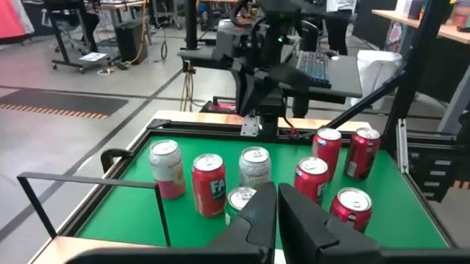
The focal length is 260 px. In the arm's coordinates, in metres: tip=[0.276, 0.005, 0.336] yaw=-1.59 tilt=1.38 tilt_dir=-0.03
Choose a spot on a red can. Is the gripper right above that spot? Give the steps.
Red can: at (210, 190)
Spot straight below the gripper: below the image
Gap right in the image ≈ -0.083 m
Gap up in the image ≈ 0.301 m
Image right, in the arm's axes = (cos(yaw), sin(yaw)) = (cos(-1.59), sin(-1.59)) = (-0.019, -1.000)
Image up, in the arm's axes = (-sin(yaw), cos(yaw)) = (1.000, -0.019)
Move = gap right × image right + gap up × image up = -0.083 × (-0.019, -1.000) + 0.301 × (1.000, -0.019) = (0.303, 0.077) m
Goal = tip + move = (0.276, 0.005) + (0.303, 0.077) = (0.579, 0.082) m
Distance to move = √(0.303² + 0.077²) = 0.313 m
Lined up (within 0.02 m)? 0.313 ≥ 0.02, so no
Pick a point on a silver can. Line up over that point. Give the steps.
Silver can: at (254, 158)
Spot straight below the gripper: below the image
Gap right in the image ≈ 0.000 m
Gap up in the image ≈ 0.350 m
Image right, in the arm's axes = (cos(yaw), sin(yaw)) = (cos(-1.59), sin(-1.59)) = (-0.019, -1.000)
Image up, in the arm's axes = (-sin(yaw), cos(yaw)) = (1.000, -0.019)
Move = gap right × image right + gap up × image up = 0.000 × (-0.019, -1.000) + 0.350 × (1.000, -0.019) = (0.350, -0.007) m
Goal = tip + move = (0.276, 0.005) + (0.350, -0.007) = (0.626, -0.002) m
Distance to move = √(0.350² + (-0.007)²) = 0.350 m
Lined up before moving (within 0.02 m)? 0.350 ≥ 0.02, so no
